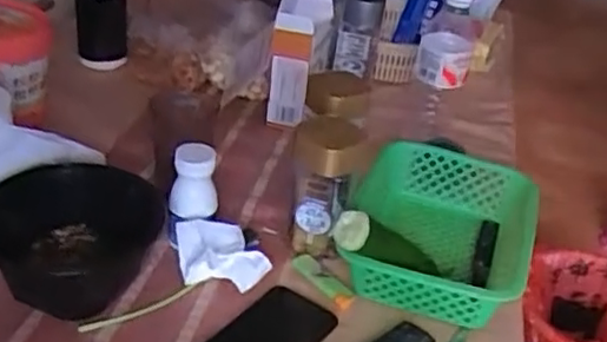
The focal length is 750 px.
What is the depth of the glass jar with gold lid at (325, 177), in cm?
77.9
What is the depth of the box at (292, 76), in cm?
99.5
